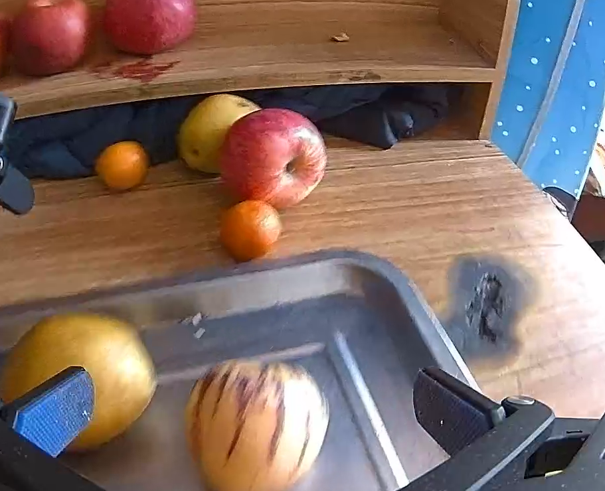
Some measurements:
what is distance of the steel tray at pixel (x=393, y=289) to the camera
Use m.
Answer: 0.257 metres
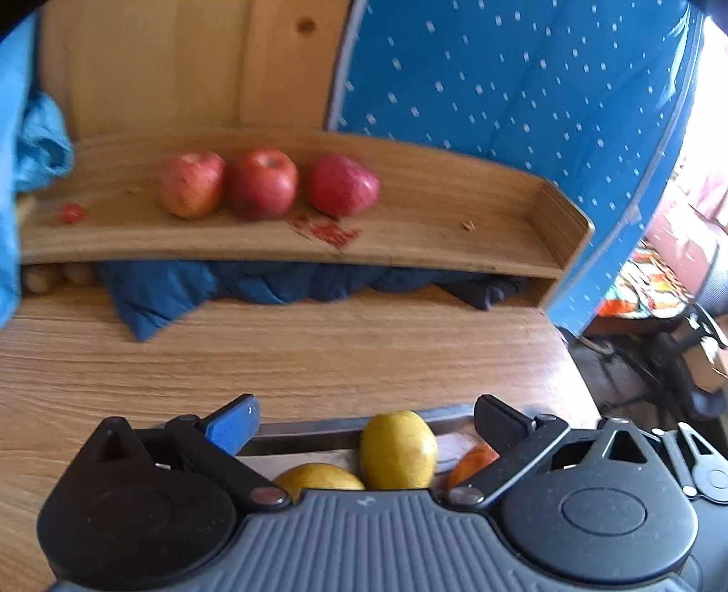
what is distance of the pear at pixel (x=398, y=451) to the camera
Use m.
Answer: 0.202 metres
